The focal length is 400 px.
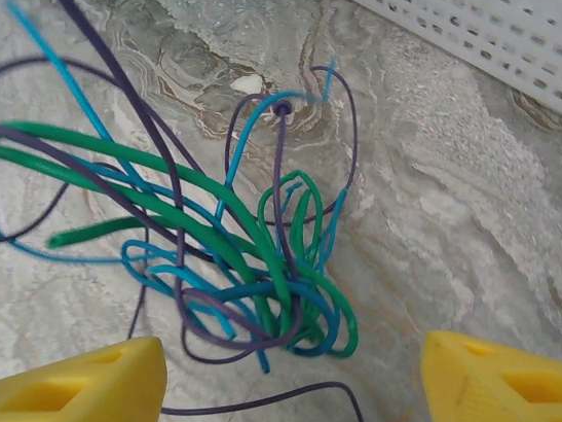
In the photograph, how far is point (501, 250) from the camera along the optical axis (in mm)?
183

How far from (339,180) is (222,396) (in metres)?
0.115

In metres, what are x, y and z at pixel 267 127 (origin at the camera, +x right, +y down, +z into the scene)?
(-0.008, -0.048, 0.228)

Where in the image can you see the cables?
(256,273)

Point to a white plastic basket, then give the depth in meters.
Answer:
(492, 15), 0.183 meters

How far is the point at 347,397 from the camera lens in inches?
6.42

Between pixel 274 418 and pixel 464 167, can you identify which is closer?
pixel 274 418

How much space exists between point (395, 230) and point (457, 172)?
0.155ft

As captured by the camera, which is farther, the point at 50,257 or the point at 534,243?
the point at 50,257

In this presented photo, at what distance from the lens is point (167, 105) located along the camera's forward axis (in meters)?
0.243

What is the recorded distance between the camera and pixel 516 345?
0.165 meters

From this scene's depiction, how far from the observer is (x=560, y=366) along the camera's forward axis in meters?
0.070

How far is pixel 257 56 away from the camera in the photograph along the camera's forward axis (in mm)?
254

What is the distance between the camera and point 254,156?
220 millimetres

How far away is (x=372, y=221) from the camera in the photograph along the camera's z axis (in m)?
0.196

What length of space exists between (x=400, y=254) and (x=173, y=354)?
0.112m

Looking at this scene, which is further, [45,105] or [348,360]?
[45,105]

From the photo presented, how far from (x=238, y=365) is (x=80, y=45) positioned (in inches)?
9.43

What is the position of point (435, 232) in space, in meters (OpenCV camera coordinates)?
(0.074, 0.010, 0.191)
